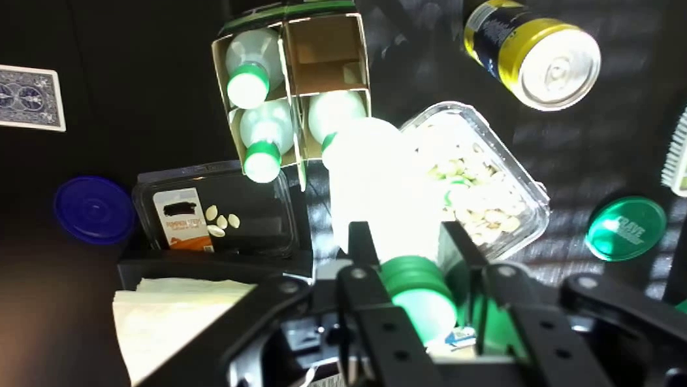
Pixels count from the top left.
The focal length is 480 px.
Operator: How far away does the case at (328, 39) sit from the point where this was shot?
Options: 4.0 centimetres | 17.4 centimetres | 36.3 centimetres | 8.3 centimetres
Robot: 36.3 centimetres
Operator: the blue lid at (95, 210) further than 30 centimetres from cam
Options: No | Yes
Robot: Yes
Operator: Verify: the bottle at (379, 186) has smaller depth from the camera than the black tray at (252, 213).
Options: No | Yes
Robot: Yes
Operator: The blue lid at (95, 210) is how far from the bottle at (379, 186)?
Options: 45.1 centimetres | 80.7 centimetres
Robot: 45.1 centimetres
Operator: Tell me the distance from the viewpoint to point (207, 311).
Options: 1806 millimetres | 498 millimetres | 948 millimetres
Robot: 498 millimetres
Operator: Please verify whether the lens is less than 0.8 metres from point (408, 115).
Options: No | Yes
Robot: Yes
